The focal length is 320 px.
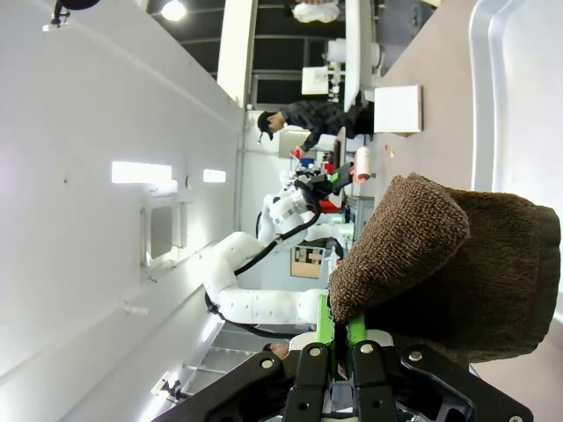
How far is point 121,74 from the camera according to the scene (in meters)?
2.27

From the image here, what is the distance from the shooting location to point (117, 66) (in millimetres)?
2182

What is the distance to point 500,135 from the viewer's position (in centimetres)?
32.5

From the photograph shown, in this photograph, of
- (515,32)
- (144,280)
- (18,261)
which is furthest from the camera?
(144,280)

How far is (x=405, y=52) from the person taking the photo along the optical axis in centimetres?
70.7

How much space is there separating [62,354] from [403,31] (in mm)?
4255

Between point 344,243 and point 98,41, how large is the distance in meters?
2.44

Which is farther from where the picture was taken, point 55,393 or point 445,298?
point 55,393

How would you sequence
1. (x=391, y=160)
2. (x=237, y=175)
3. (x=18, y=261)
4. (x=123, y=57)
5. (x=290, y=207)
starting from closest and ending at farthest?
(x=391, y=160) → (x=290, y=207) → (x=18, y=261) → (x=123, y=57) → (x=237, y=175)

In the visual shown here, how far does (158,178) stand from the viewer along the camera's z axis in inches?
123.53

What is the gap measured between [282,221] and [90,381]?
199.9cm

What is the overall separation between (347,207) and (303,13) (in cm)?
355.6

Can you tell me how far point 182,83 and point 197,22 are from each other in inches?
118.27

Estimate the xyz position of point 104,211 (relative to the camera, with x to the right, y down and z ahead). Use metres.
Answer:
(-1.335, -0.070, 2.246)

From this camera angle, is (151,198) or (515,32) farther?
(151,198)

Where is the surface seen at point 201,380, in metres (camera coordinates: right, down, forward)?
(-0.988, 2.086, 3.766)

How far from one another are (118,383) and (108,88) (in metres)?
2.44

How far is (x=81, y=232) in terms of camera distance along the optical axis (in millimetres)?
1968

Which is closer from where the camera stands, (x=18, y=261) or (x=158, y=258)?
(x=18, y=261)

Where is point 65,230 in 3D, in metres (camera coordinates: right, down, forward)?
(-1.385, 0.068, 1.795)

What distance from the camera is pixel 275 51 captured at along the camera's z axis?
6.00m

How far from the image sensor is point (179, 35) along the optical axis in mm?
5454

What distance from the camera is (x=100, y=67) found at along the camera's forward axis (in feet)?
6.47
